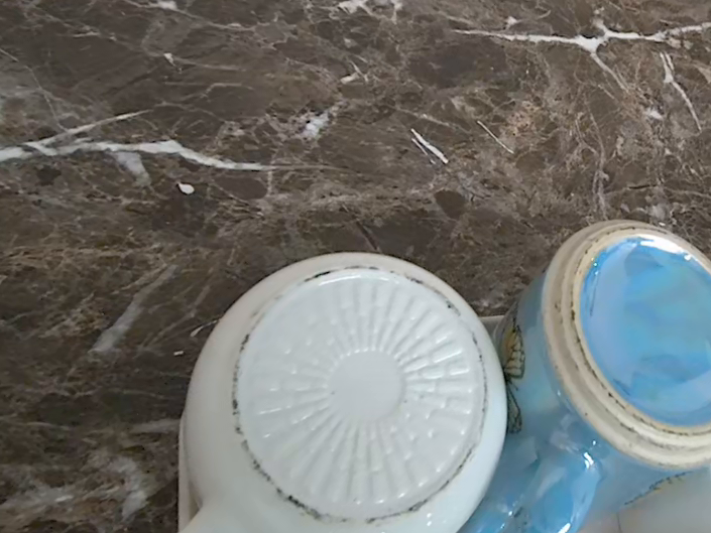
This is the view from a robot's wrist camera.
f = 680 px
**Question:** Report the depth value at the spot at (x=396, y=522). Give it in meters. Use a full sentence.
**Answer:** From the viewpoint of this photo, the spot at (x=396, y=522) is 0.197 meters away.

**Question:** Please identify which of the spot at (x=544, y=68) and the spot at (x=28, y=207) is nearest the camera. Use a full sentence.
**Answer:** Of the two, the spot at (x=544, y=68) and the spot at (x=28, y=207), the one nearest the camera is the spot at (x=28, y=207).

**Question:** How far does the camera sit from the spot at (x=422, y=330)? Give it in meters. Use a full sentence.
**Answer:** The spot at (x=422, y=330) appears at a camera distance of 0.224 meters.

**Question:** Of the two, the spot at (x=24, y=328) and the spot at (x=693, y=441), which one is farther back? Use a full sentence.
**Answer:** Of the spot at (x=24, y=328) and the spot at (x=693, y=441), the one sitting further away is the spot at (x=24, y=328).

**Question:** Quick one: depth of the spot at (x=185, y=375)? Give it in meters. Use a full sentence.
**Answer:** From the viewpoint of this photo, the spot at (x=185, y=375) is 0.303 meters away.

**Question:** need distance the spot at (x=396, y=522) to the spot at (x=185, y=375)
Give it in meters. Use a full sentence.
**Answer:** The segment joining the spot at (x=396, y=522) and the spot at (x=185, y=375) has a length of 0.131 meters.

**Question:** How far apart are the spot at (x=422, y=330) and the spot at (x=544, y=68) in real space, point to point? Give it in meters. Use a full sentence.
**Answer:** A string stretched from the spot at (x=422, y=330) to the spot at (x=544, y=68) would measure 0.264 meters.

